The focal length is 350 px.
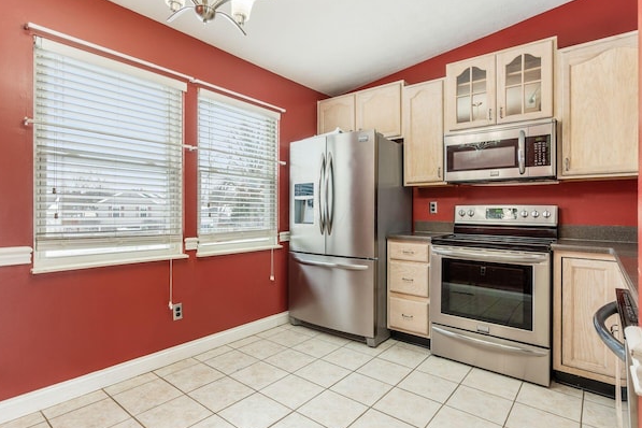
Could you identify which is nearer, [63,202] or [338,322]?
[63,202]

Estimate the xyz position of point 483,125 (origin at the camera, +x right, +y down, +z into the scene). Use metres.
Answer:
(1.28, -0.70, 2.78)

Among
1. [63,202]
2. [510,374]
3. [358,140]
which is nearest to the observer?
[63,202]

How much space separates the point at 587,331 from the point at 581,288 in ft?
0.89

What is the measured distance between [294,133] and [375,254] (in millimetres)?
1534

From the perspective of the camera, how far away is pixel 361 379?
238 cm

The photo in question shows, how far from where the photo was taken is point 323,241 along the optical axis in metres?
3.18

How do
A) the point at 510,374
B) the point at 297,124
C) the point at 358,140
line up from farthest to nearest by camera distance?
1. the point at 297,124
2. the point at 358,140
3. the point at 510,374

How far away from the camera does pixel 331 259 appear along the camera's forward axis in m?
3.13

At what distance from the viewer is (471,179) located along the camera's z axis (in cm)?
281

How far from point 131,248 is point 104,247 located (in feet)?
0.56

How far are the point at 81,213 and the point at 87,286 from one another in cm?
46

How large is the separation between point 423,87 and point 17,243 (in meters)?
3.16

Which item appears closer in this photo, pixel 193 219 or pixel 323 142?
pixel 193 219

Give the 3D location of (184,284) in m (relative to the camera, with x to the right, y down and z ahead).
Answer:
(-1.06, 0.54, 2.65)

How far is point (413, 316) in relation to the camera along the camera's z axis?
2923 millimetres

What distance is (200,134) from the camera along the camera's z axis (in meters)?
2.74

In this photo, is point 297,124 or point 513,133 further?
point 297,124

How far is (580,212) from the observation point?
269 cm

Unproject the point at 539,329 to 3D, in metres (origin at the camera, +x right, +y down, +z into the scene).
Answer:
(1.44, 0.76, 2.32)

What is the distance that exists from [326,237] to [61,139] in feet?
6.76

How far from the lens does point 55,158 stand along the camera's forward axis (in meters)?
2.01

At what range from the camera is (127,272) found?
231 cm
